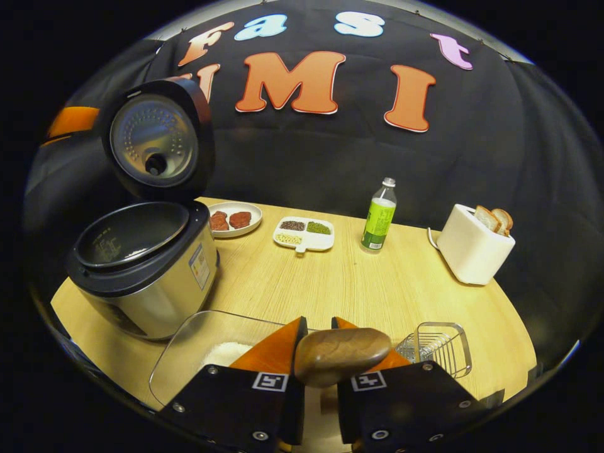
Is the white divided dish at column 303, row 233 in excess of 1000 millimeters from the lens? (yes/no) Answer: No
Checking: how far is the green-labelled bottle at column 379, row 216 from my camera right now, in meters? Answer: Close to 0.45 meters.
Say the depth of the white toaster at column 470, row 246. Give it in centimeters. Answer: The depth is 34 centimeters.
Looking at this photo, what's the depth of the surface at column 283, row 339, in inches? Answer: The camera is 4 inches from the surface at column 283, row 339.
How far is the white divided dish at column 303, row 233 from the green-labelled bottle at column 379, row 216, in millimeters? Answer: I'd say 211 millimeters.
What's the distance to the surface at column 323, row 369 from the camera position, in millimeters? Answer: 66 millimeters from the camera.
